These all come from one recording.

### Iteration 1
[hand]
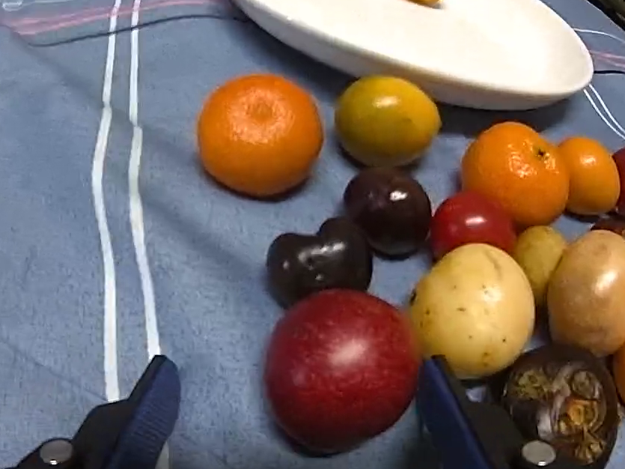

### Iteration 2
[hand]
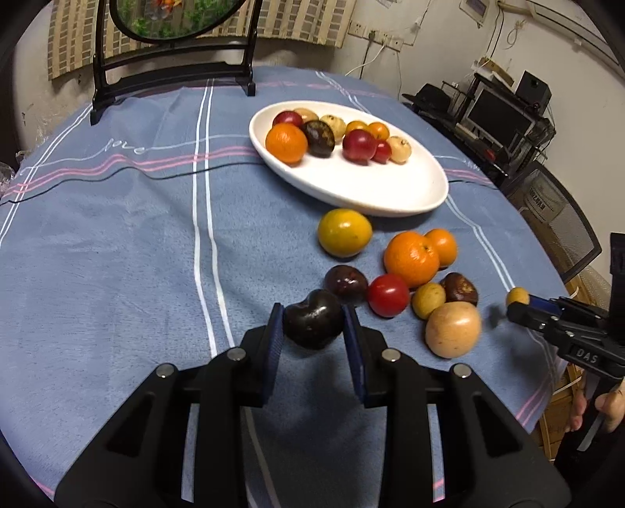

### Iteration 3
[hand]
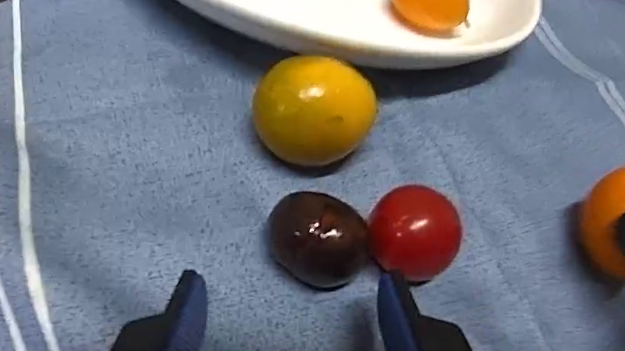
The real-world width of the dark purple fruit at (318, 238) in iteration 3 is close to 3 cm.
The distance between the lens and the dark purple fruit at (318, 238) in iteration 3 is 13 cm.
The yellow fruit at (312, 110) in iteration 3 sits 15 cm from the camera.
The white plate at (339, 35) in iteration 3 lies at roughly 16 cm from the camera.
